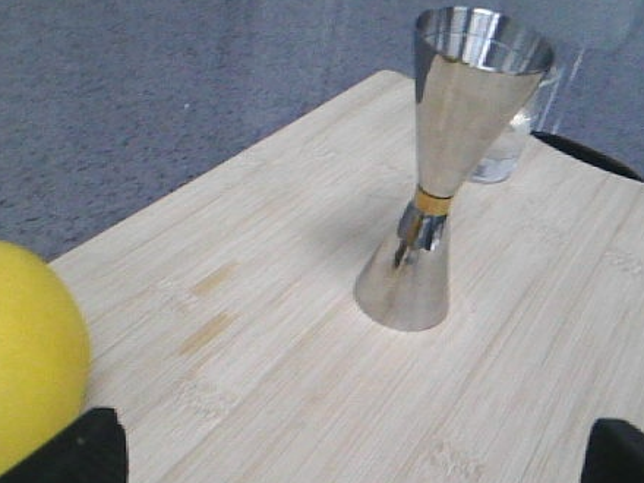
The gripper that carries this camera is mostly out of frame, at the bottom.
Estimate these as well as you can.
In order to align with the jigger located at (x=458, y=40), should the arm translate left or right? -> right
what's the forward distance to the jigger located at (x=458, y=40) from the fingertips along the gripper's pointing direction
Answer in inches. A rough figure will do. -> 6 inches
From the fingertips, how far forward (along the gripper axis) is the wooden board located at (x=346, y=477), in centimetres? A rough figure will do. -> 10 centimetres
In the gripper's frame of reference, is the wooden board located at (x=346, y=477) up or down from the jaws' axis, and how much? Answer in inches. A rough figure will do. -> down 3 inches
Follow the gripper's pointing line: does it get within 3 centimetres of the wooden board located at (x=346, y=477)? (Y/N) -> N
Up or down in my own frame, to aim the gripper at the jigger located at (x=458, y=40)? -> up
